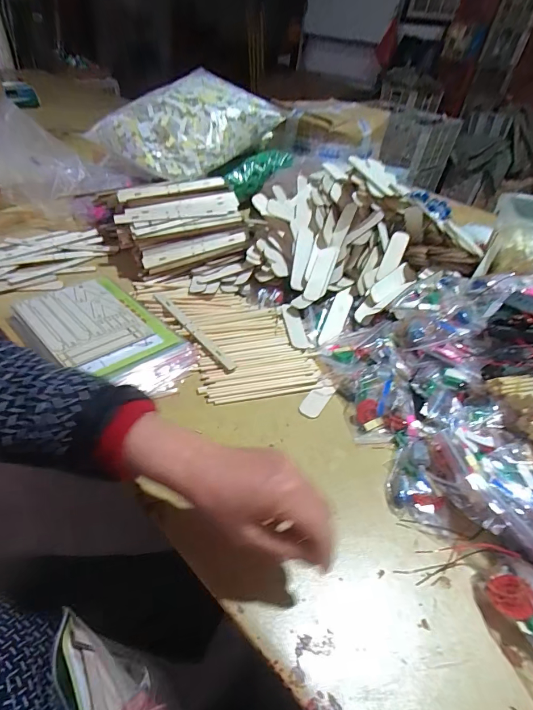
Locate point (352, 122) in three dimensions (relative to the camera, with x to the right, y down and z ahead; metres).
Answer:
(0.226, -0.610, 1.045)

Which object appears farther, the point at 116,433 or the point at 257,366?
the point at 257,366

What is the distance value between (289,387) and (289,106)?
0.869 m

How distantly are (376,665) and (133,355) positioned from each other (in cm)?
41.0

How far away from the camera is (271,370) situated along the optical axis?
52.3 centimetres

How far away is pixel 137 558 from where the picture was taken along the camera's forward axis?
21.10 inches

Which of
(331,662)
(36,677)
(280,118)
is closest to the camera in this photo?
(331,662)

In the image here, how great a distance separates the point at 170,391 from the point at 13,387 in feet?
0.651

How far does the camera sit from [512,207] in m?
0.772

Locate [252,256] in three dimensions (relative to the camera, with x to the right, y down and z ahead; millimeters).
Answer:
(-25, -166, 652)

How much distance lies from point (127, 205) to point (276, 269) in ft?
0.914

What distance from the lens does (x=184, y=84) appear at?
808 mm

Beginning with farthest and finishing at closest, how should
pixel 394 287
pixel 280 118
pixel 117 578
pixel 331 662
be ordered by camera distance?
pixel 280 118 > pixel 394 287 > pixel 117 578 > pixel 331 662

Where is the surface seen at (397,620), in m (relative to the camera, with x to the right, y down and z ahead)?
(0.112, 0.228, 0.314)

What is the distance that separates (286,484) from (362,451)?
20.7 centimetres

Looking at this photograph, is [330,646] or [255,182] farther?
[255,182]

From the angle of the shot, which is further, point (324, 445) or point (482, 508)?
point (324, 445)

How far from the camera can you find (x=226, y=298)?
24.29 inches

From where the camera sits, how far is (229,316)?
0.585 metres

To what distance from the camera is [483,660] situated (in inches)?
11.80

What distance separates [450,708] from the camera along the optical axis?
0.273m

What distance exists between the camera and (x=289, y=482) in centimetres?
26.8

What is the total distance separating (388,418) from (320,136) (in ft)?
2.694
